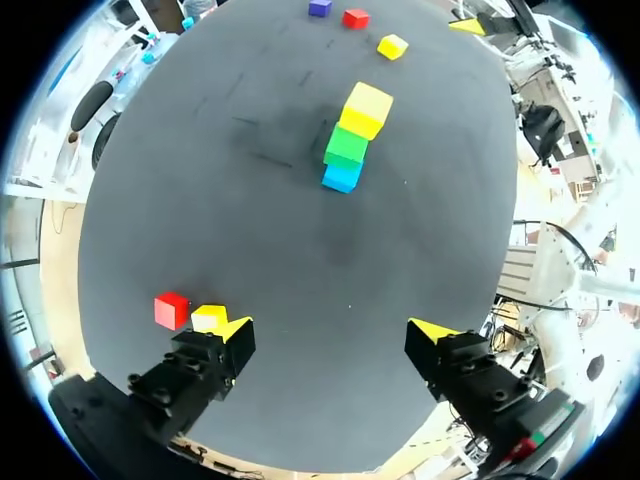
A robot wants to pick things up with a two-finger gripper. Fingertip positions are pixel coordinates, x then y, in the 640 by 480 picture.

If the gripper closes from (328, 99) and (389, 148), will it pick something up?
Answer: Yes

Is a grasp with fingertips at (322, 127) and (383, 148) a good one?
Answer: Yes

